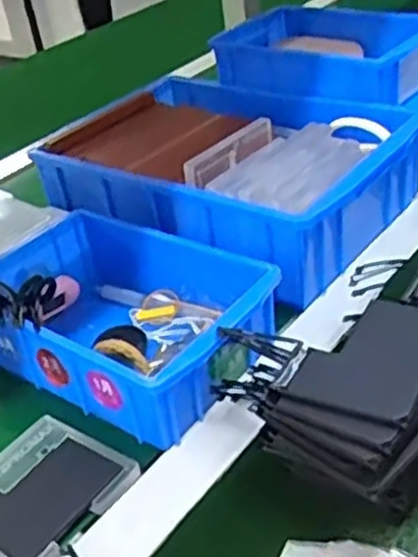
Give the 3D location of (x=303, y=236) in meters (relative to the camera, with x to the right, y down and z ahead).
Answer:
(0.065, -0.029, 0.516)

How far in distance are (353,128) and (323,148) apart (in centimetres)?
4.7

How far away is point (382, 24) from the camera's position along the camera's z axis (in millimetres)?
740

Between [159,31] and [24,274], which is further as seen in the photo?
[159,31]

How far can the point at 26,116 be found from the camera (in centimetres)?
118.5

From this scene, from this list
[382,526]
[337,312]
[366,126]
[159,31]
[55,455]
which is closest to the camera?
[382,526]

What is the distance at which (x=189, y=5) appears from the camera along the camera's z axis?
106.3 centimetres

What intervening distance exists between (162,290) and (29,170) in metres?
0.199

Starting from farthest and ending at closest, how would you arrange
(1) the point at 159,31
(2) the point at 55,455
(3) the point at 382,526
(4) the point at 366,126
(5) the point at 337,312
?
(1) the point at 159,31 → (4) the point at 366,126 → (5) the point at 337,312 → (2) the point at 55,455 → (3) the point at 382,526

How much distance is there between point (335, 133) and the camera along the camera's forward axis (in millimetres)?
646

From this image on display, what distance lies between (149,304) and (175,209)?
2.98 inches

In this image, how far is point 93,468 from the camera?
1.457 feet

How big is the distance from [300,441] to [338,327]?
149 mm

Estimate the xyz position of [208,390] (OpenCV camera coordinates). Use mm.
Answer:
(-1, 68, 463)

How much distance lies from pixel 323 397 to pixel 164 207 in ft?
0.842

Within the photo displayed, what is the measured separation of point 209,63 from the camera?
2.475 feet

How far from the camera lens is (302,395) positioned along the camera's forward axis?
0.386 metres

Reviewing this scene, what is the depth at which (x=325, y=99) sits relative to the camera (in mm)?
680

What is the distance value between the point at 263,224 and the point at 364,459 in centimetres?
21.6

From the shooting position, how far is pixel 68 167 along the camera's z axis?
2.092ft

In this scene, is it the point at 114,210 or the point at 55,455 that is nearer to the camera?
the point at 55,455

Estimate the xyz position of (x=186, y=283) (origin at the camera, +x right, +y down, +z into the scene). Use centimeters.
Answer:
(-1.7, 0.3, 56.2)

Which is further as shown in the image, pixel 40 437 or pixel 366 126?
pixel 366 126
